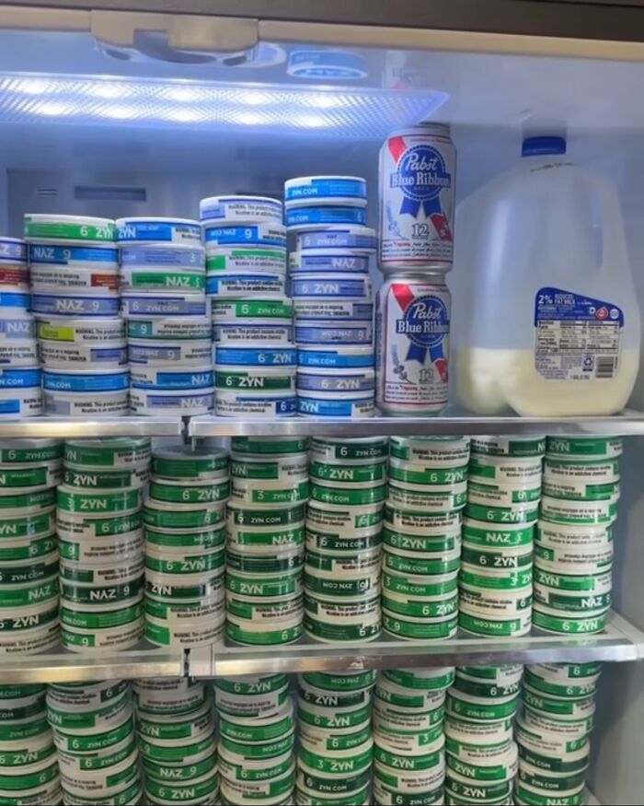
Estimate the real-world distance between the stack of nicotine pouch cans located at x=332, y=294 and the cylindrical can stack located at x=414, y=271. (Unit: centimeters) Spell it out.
seven centimetres

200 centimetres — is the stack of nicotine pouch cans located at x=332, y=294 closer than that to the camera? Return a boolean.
true

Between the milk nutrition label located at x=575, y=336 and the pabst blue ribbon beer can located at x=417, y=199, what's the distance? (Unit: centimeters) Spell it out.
eighteen centimetres

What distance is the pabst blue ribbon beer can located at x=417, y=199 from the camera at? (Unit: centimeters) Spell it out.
ninety-five centimetres

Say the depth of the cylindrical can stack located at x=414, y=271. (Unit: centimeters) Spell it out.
ninety-seven centimetres

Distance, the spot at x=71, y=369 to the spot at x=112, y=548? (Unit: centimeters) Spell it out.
sixteen centimetres

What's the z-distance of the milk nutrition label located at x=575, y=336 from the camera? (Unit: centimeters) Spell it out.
ninety-seven centimetres

